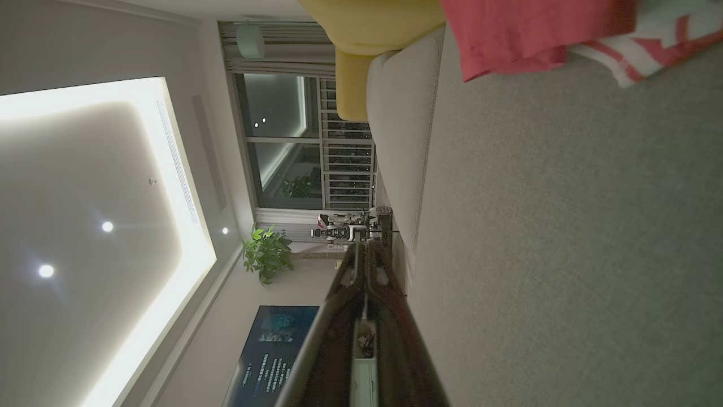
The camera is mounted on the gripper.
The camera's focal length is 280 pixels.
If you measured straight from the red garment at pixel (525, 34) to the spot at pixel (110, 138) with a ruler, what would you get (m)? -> 3.05
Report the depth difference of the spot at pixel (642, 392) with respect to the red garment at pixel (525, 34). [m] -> -0.03
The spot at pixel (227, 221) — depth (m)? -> 4.10
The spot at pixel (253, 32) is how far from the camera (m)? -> 3.02
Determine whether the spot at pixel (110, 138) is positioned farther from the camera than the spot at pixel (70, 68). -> yes
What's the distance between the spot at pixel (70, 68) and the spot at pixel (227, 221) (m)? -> 2.52
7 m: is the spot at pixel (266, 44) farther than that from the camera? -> no
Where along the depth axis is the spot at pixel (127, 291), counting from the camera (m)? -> 2.45
